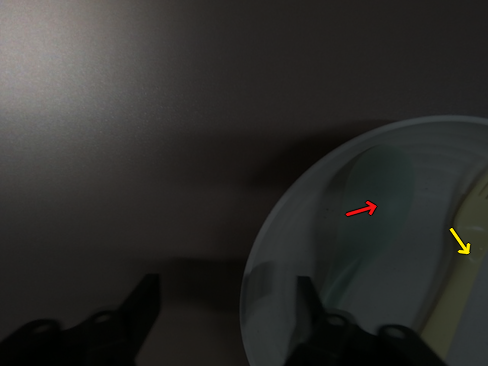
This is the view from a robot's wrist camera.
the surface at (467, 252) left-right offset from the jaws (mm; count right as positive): +140
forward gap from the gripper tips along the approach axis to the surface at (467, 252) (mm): 10
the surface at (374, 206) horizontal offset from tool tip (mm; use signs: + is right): +80
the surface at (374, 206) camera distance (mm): 161
